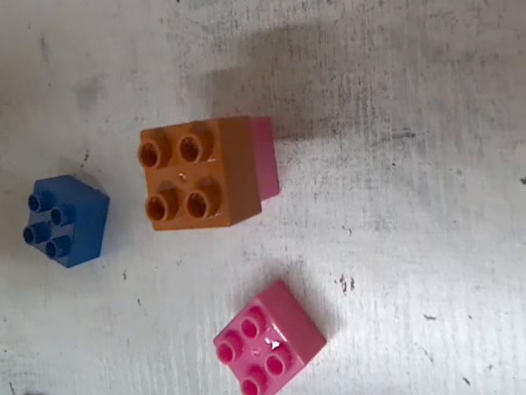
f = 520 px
When the orange lego brick located at <196, 159> is moved to the pink brick located at <273, 339>, is the motion up or down in the image? down
I'm curious, is the orange lego brick located at <196, 159> wider than 5 cm? (yes/no) no
Is a finger opening of 2 cm too small for the pink brick located at <273, 339>? (yes/no) yes
